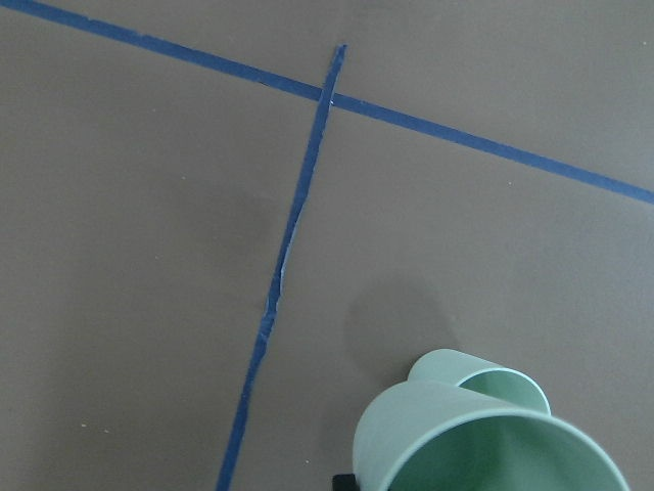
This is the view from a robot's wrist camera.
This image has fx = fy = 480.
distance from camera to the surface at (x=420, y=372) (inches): 13
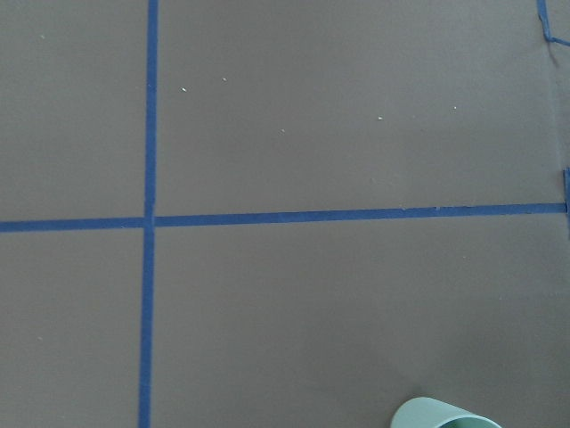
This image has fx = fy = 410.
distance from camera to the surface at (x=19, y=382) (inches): 14
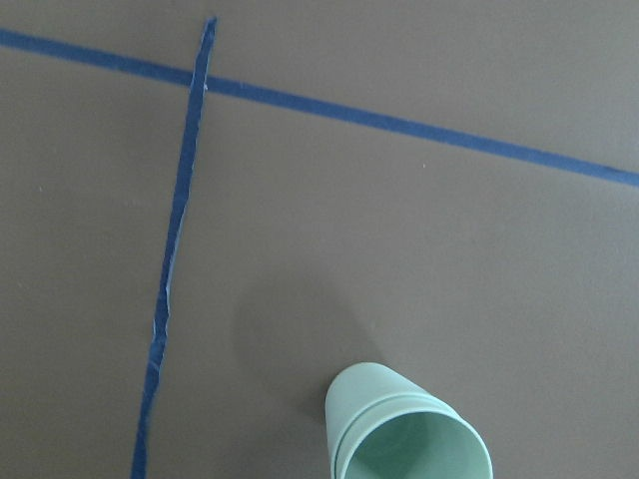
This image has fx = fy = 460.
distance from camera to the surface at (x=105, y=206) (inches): 11
